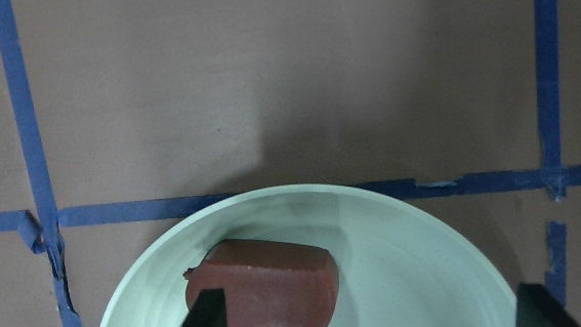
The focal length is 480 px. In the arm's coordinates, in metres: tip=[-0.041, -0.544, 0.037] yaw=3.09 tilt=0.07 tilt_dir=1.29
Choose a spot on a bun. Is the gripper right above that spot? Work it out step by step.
Bun: at (267, 296)
Spot straight below the gripper: (360, 234)
Gap right in the image ≈ -0.037 m
Gap up in the image ≈ -0.013 m
Image right, in the arm's axes = (cos(yaw), sin(yaw)) = (cos(3.09), sin(3.09)) = (-0.999, 0.052)
Image up, in the arm's axes = (-sin(yaw), cos(yaw)) = (-0.052, -0.999)
Move = gap right * image right + gap up * image up = -0.037 * (-0.999, 0.052) + (-0.013) * (-0.052, -0.999) = (0.038, 0.011) m
Target = tip + move = (-0.041, -0.544) + (0.038, 0.011) = (-0.003, -0.533) m
Distance to move = sqrt(0.038^2 + 0.011^2) = 0.040 m
Lined up (within 0.02 m)? 0.040 >= 0.02, so no
